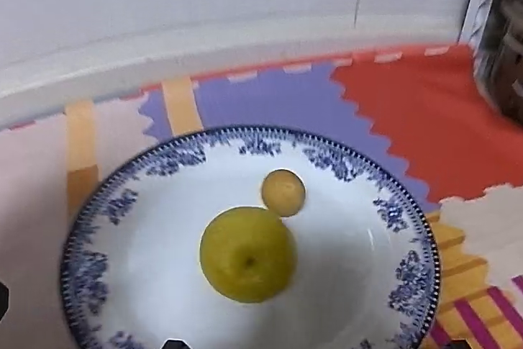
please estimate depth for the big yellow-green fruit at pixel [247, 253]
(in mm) about 204 millimeters
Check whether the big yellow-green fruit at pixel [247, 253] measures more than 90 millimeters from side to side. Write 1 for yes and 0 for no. 0
